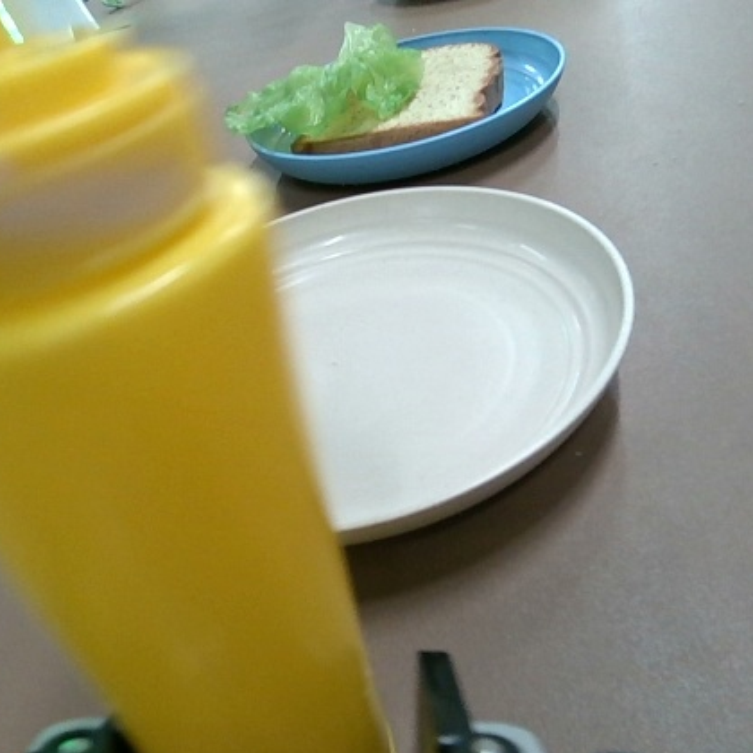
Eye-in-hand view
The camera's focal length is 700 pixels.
Is the translucent yellow squeeze bottle seen at (x=49, y=303) at a distance of less than 290 mm from the tips of the gripper fingers?
=> yes
State the up/down offset of the blue plate seen at (x=531, y=54) from the gripper's pointing line in the gripper frame. In mm, please. Reply in plain English.
=> Viewed through the wrist-mounted camera, the blue plate seen at (x=531, y=54) is displaced vertically from the gripper's boresight by 265 mm up.
The blue plate seen at (x=531, y=54) — how far ahead of the fingertips along the approach axis? In mm, please. Reply in plain English.
=> Along the gripper's pointing direction, the blue plate seen at (x=531, y=54) lies ahead of the fingertips by 302 mm.
Left or right: where is the blue plate seen at (x=531, y=54) relative to the jaws? Reply in plain English.
=> Relative to my fingers, the blue plate seen at (x=531, y=54) is on my right.
